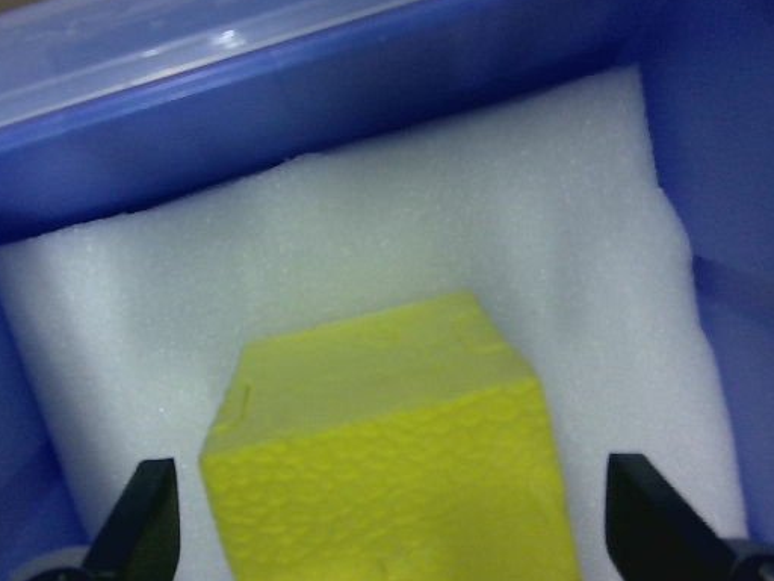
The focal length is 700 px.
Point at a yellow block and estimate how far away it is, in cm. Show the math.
Position in the image: (389, 456)
Edge pixels: (208, 496), (550, 431)
Size in pixels = √((550 - 208)² + (496 - 431)²) = 348 px
Physical size ≈ 6.8 cm
Depth = focal length × physical size / size in pixels = 700 × 6.8 / 348 = 13.7 cm
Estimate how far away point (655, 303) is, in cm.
19.0
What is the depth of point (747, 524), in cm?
19.3
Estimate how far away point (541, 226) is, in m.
0.187
